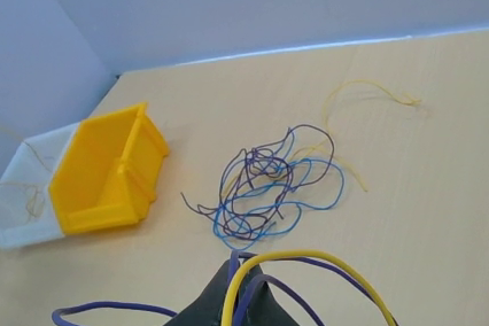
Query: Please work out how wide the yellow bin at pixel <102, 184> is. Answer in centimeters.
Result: 16.5 cm
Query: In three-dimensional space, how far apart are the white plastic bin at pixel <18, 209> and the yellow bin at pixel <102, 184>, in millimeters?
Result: 127 mm
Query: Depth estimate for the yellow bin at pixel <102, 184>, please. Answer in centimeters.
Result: 68.1 cm
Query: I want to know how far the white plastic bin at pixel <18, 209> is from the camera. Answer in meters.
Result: 0.666 m
